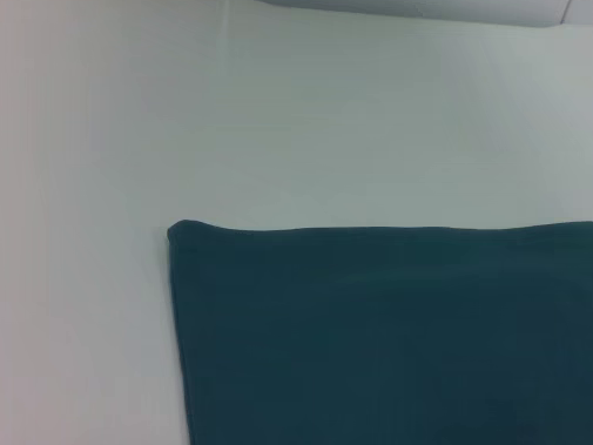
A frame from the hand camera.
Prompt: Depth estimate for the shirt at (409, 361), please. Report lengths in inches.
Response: 14.7in

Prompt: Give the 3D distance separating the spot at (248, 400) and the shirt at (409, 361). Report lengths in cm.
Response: 8.9cm

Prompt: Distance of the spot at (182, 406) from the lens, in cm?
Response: 33.4cm

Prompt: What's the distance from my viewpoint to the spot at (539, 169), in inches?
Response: 22.0in

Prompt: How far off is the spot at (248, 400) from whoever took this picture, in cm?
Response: 33.8cm

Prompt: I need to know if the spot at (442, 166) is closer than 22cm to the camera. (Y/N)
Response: N

